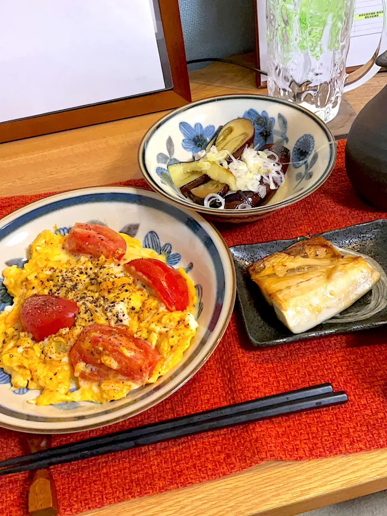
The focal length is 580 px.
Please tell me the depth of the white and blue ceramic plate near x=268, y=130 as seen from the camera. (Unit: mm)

521 mm

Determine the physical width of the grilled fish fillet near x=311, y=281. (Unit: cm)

6.1 cm

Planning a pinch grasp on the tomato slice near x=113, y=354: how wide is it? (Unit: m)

0.034 m

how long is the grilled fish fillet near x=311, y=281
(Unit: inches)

3.4 in

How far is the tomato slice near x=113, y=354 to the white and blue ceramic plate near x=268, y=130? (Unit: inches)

10.1 in

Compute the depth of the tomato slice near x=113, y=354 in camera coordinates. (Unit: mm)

381 mm

